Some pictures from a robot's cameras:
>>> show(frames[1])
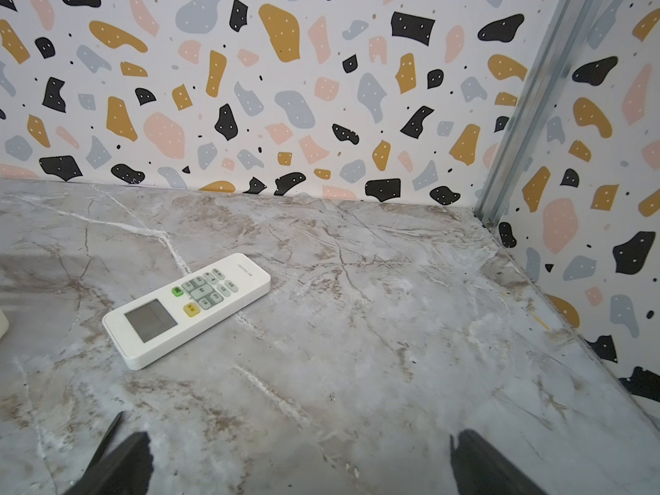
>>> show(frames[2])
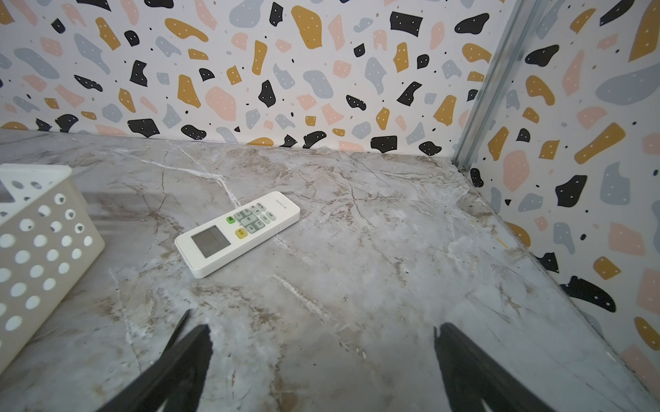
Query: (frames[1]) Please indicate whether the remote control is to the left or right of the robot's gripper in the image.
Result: Left.
